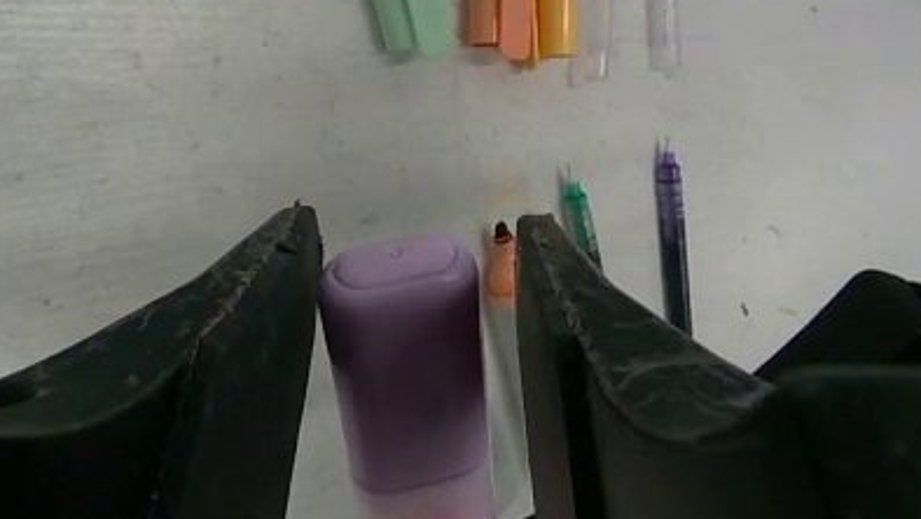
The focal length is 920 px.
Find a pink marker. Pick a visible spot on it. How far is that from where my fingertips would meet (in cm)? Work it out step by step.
Where the fingertips would meet: at (414, 233), depth ~ 14.9 cm
Pink marker: at (400, 302), depth ~ 13.3 cm
Ahead = object depth - fingertip depth = 13.3 - 14.9 = -1.6 cm
Right of the fingertips ~ -0.1 cm
Down from the fingertips ~ 0.8 cm
Straight-line distance = sqrt(ahead**2 + right**2 + down**2) = sqrt((-1.6)**2 + (-0.1)**2 + 0.8**2) = 1.8 cm
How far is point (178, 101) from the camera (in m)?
0.268
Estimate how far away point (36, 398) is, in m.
0.074
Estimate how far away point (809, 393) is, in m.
0.035
